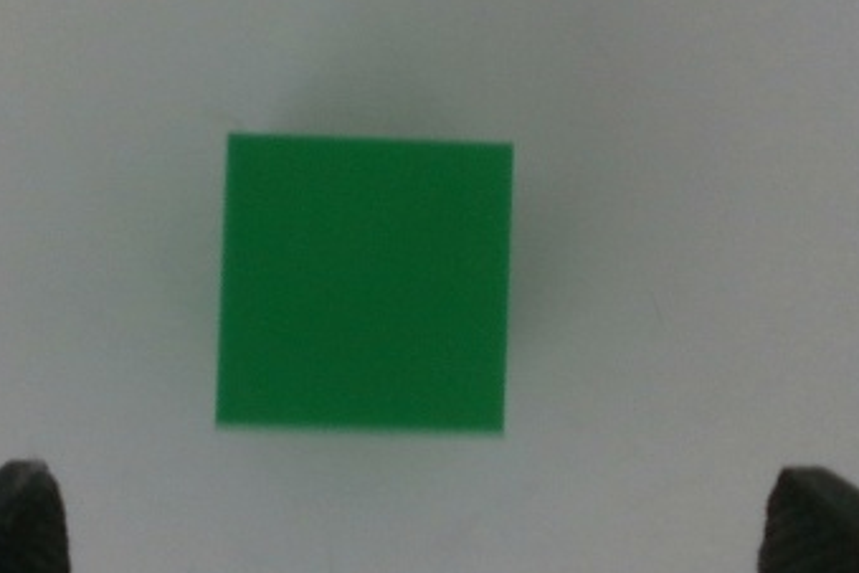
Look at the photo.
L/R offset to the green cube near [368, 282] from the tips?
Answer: 0.4cm left.
